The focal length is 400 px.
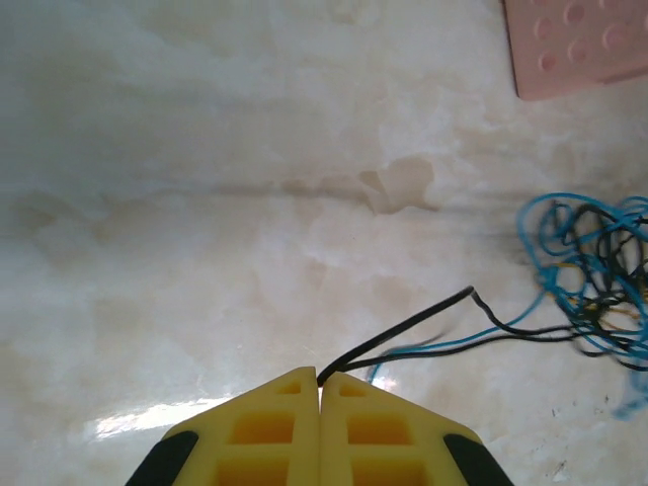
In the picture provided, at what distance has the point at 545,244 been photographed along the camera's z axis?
224 millimetres

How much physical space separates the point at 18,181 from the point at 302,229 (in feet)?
0.345

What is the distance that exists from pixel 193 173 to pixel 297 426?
116 mm

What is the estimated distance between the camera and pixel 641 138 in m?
0.243

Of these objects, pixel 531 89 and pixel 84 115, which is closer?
pixel 84 115

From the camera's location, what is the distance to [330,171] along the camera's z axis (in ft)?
0.577

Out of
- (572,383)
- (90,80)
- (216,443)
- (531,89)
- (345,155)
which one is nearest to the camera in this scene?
(216,443)

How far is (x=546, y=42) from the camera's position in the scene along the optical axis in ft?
0.607

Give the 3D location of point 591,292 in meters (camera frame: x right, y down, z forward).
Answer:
(0.168, 0.028, 0.241)

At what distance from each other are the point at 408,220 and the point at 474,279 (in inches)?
2.06

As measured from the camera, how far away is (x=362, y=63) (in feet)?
0.577

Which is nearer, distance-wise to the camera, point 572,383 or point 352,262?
point 352,262

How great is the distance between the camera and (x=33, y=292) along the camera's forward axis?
142mm

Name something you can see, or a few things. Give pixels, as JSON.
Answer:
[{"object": "black strand", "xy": [405, 329]}]

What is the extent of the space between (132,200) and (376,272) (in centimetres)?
10.9

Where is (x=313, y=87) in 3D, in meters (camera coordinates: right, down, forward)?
(-0.002, -0.068, 0.169)

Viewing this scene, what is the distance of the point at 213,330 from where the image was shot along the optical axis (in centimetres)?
16.5

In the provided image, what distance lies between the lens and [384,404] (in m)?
0.074
